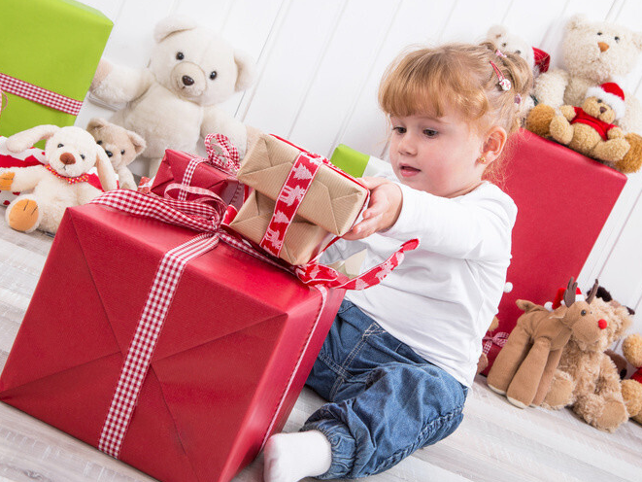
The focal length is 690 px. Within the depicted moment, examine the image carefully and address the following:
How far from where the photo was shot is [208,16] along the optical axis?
178 centimetres

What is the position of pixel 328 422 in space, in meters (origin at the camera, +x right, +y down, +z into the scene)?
(0.01, 0.22, 0.84)

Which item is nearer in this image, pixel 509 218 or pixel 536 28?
pixel 509 218

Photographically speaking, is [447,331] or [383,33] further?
[383,33]

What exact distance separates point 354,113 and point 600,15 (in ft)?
2.36

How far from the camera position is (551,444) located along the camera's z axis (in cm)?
134

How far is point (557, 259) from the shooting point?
1.70 metres

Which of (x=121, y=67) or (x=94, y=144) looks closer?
(x=94, y=144)

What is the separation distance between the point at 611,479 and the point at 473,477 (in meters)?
0.39

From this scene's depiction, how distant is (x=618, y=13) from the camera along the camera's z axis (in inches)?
73.9

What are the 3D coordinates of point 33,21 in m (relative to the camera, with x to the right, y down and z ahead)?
(-0.58, -0.45, 1.38)

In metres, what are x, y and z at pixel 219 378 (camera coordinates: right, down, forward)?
(-0.10, 0.13, 0.65)

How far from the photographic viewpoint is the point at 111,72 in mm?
1644

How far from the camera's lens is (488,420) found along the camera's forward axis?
1.33m

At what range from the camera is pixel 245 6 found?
1.79 m

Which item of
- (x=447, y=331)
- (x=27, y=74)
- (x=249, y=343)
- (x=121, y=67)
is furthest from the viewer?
(x=121, y=67)

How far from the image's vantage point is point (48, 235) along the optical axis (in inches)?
52.8

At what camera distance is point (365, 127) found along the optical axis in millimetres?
1888

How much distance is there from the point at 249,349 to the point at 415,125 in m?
0.58

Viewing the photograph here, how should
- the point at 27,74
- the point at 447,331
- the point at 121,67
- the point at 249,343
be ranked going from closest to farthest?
the point at 249,343 → the point at 447,331 → the point at 27,74 → the point at 121,67

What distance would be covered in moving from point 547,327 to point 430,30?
2.74ft

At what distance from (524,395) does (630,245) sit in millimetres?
711

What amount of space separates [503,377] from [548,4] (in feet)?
3.32
